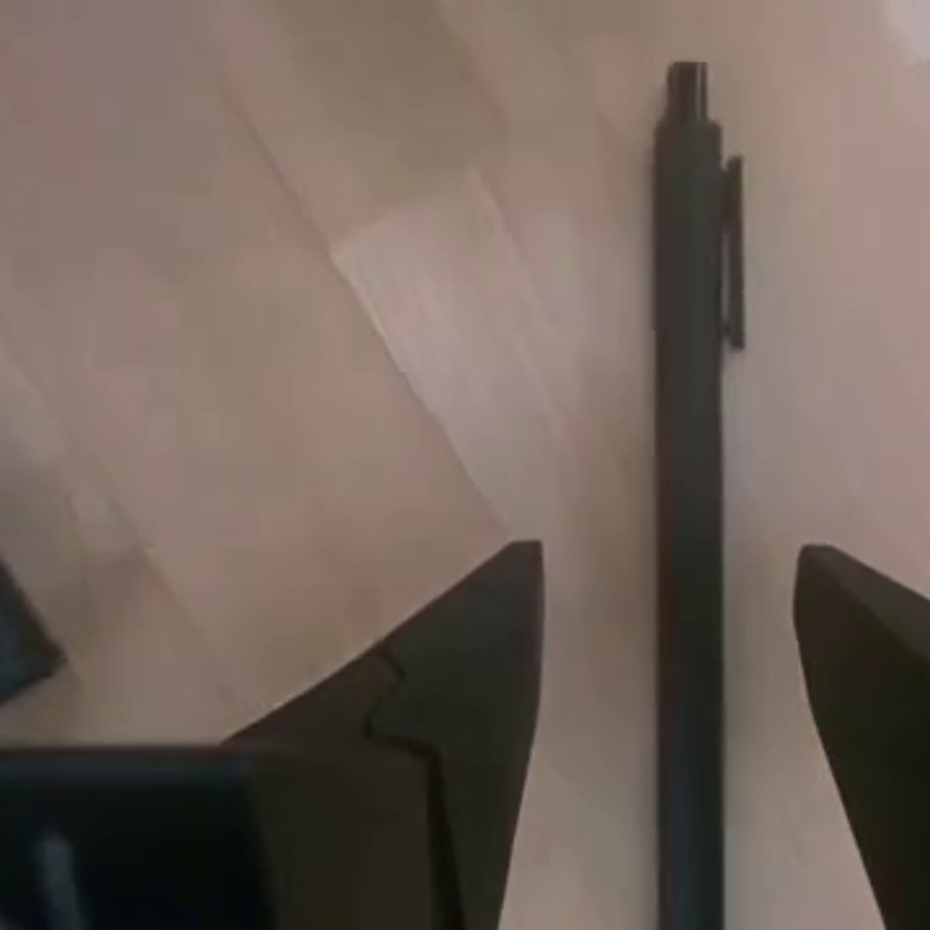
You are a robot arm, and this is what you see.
How far ahead of the fingertips, in the direction they point, is the black pen seen at <688, 388>? Tell me briefly.
=> 2.4 cm more.
Left/right offset of the black pen seen at <688, 388> with respect to the end effector? Tell me briefly.
=> 0.4 cm right, roughly.
Do the fingers need to come up or go down in the wrist cam's view to aim at the black pen seen at <688, 388>? Use a full sentence.
=> It has to go up to point at the black pen seen at <688, 388>.
